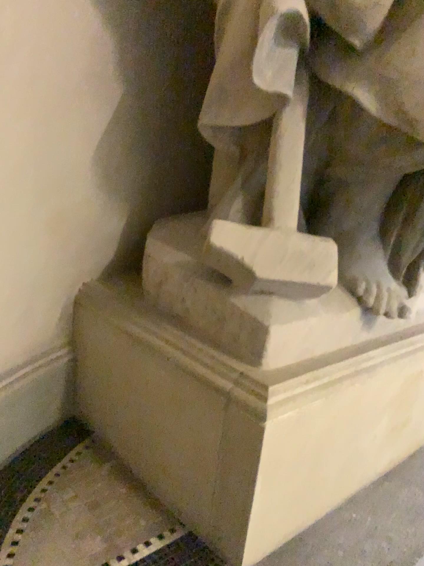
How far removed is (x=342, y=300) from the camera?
1.43m

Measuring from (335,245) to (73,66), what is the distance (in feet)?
3.36

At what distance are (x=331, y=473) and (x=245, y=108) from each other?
3.76 ft

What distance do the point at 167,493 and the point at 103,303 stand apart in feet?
2.16

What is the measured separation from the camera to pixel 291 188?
131 centimetres

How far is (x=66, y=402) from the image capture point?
1.82m

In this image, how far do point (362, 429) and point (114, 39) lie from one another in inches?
61.4

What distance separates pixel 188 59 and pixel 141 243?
793 millimetres

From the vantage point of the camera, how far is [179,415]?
4.47 ft

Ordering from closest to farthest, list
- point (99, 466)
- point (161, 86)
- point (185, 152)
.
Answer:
point (99, 466) < point (161, 86) < point (185, 152)

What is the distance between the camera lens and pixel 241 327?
1269mm

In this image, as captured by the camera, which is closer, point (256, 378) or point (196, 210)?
point (256, 378)

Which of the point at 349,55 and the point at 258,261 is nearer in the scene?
the point at 258,261

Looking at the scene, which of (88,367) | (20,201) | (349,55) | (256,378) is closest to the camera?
(256,378)

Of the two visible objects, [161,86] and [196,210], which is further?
[196,210]

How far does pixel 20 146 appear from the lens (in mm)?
1397

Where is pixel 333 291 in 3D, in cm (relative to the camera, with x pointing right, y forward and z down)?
(35, 139, 3)

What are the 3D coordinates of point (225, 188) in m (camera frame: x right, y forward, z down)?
(0.04, 1.70, -0.33)

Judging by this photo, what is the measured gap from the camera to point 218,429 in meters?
1.24

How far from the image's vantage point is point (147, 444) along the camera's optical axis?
149 cm

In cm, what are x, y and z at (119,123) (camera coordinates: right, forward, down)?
(-35, 178, -59)

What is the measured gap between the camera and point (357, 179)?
4.78 feet

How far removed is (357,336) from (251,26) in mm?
973
